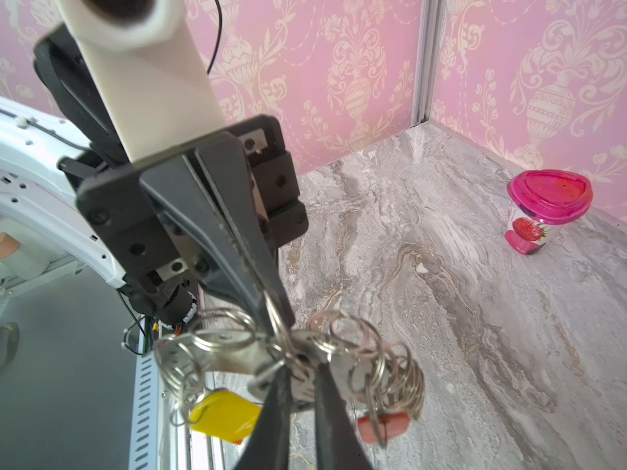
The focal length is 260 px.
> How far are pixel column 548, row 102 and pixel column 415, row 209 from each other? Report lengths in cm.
Around 30.2 cm.
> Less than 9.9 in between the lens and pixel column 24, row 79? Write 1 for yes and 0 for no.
0
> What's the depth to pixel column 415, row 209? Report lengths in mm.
Around 568 mm.
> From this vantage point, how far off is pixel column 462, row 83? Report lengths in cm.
Around 66.9 cm.
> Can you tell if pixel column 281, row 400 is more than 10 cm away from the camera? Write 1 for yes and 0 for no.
0
